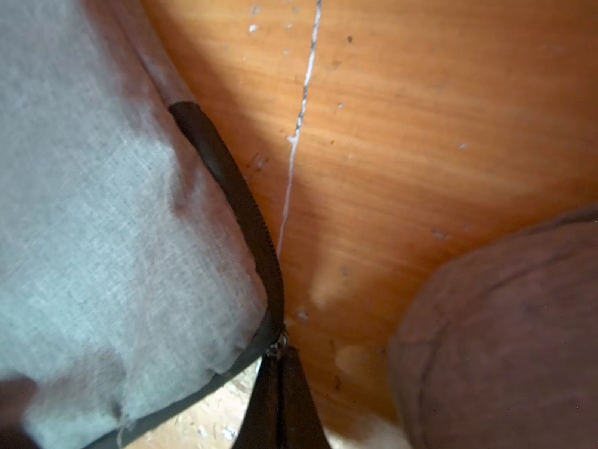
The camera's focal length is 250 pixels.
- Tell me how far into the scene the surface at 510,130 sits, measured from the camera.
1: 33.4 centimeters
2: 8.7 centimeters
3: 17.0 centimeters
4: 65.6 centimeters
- 2
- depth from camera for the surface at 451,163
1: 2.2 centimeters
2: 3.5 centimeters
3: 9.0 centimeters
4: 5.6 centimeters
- 3
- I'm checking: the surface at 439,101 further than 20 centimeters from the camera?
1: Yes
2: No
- 2
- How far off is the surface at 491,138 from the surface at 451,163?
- 1.4 centimeters
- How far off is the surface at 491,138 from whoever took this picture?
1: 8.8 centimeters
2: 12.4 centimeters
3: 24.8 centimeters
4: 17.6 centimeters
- 1
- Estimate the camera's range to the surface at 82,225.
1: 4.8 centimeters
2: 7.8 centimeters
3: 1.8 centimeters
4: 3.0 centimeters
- 2
